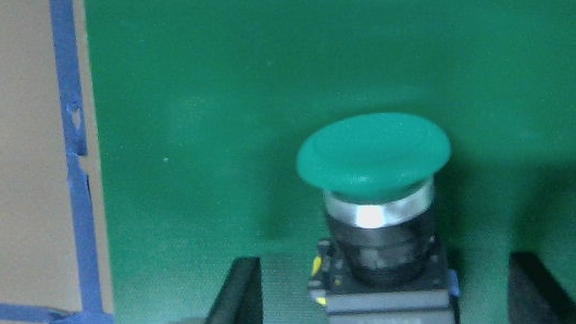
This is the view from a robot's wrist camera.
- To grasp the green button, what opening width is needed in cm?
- 4.7 cm
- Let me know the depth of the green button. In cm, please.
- 15.4 cm
